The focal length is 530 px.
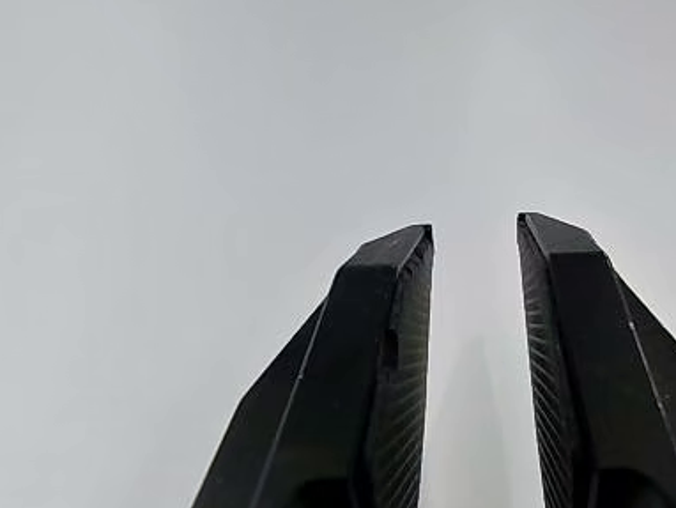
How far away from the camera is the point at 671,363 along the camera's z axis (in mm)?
57

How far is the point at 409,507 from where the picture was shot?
73 millimetres

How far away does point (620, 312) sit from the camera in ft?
0.20

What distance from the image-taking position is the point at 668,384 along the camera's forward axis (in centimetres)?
5.6

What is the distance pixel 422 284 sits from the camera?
0.282ft

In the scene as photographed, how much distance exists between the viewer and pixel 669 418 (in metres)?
0.05
